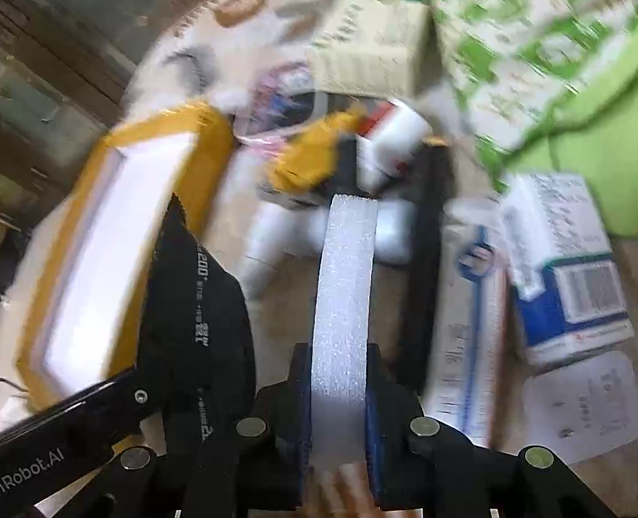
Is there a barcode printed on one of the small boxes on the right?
Yes, a box on the right has a barcode.
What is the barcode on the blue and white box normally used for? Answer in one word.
Scanning
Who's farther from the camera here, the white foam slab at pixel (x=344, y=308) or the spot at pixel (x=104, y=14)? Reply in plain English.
The spot at pixel (x=104, y=14).
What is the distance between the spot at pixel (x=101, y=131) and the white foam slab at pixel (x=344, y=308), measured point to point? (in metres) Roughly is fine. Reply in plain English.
That's roughly 1.80 m.
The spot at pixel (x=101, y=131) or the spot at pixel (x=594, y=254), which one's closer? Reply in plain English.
Pretty sure it's the spot at pixel (x=594, y=254).
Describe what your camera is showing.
My black gripper is holding a white foam-like strip above a cluttered surface with small boxes, a yellow-edged tray or box, and a green and white patterned fabric or bag.
